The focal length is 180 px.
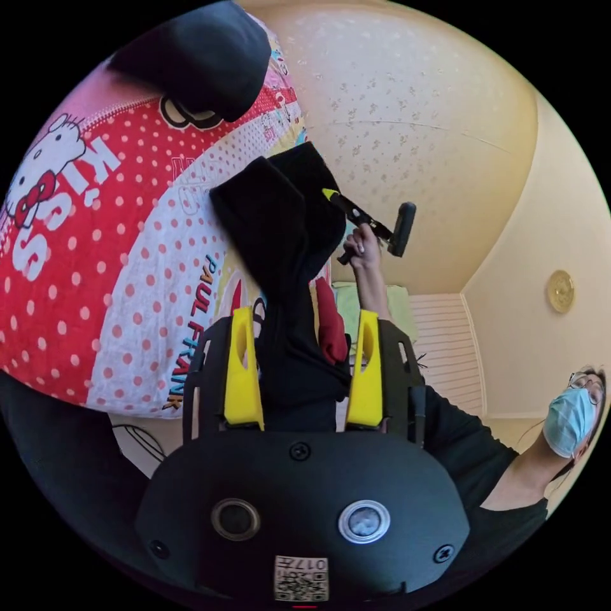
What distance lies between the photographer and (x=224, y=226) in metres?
0.284

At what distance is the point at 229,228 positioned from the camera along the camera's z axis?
29.2cm
